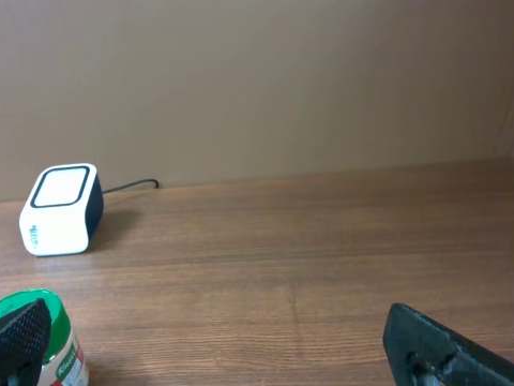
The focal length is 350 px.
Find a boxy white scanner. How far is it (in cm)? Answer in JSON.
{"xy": [62, 210], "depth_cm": 45.6}
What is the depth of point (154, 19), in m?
0.52
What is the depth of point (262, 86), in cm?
56.4
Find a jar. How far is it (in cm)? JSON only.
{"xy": [64, 366], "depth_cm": 24.9}
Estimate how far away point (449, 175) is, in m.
0.58
